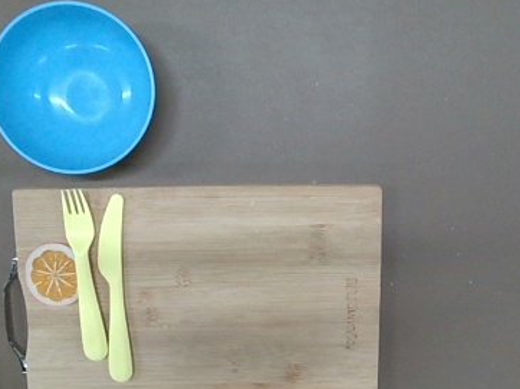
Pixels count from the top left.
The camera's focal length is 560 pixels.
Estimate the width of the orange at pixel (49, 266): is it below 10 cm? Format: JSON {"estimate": true}
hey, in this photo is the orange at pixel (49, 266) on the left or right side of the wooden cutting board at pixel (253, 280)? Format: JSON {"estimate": "left"}
